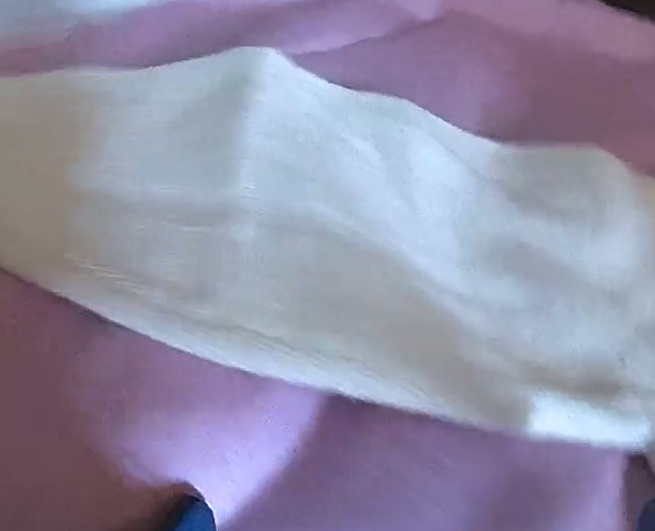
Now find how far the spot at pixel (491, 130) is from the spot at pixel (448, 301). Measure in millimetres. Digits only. 111
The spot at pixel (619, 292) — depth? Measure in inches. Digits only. 6.7
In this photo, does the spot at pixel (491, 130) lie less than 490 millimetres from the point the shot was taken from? yes
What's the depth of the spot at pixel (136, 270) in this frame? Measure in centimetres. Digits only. 13.6
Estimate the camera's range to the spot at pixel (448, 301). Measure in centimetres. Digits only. 15.3
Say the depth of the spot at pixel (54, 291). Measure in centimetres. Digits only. 13.0
